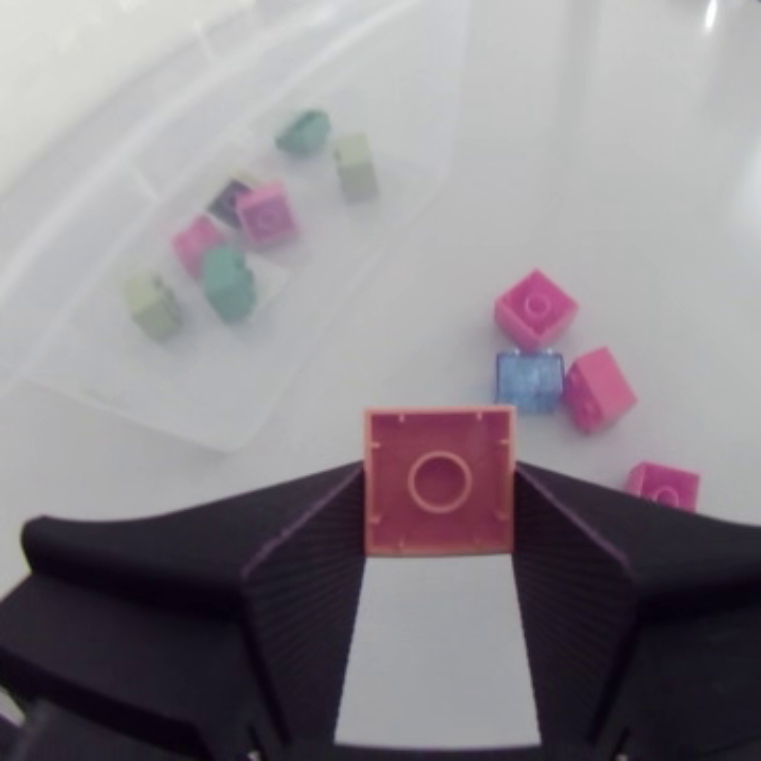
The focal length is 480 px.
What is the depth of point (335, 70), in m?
0.133
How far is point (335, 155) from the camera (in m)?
0.178
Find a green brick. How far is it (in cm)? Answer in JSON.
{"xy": [151, 303], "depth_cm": 12.2}
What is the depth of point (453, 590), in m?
0.199
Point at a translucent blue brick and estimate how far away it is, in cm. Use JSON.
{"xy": [527, 368], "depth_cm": 21.7}
